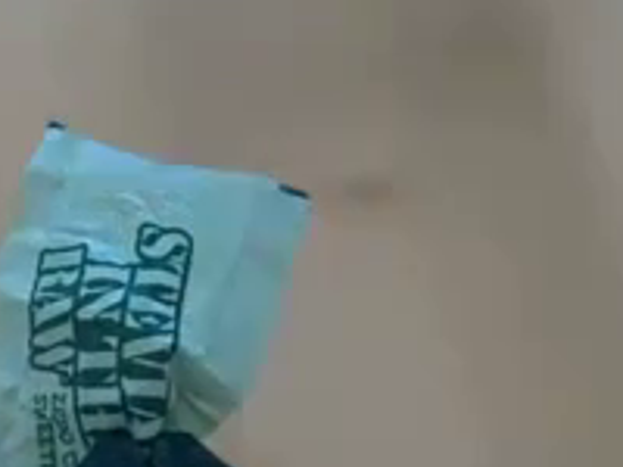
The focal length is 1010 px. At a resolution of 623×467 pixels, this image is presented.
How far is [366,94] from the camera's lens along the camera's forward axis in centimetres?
24.9

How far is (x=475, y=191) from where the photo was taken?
24.1cm

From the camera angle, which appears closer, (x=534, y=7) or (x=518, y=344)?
(x=518, y=344)

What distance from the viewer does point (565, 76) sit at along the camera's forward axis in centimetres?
25.8

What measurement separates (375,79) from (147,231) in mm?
139

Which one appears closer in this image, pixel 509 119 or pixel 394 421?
pixel 394 421

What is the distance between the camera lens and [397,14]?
0.857 feet

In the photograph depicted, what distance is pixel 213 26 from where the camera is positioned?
0.25 m

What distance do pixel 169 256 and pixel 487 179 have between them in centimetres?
13.4

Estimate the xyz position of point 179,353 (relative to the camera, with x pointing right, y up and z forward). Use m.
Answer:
(-0.015, -0.014, 0.115)

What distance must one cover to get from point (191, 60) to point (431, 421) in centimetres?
10.2

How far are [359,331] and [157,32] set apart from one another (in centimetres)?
9.0

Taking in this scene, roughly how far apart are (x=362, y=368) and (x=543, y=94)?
0.08 meters

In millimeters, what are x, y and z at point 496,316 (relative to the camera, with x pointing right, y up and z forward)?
(37, -18, 228)

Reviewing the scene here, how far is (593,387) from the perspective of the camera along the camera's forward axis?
223mm

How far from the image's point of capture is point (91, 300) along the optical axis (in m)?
0.12

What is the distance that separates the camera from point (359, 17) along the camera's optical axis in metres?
0.26

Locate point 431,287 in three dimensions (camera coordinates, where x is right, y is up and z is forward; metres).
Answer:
(0.024, -0.012, 0.229)

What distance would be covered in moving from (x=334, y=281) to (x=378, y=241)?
0.01m

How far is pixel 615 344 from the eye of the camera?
228 millimetres
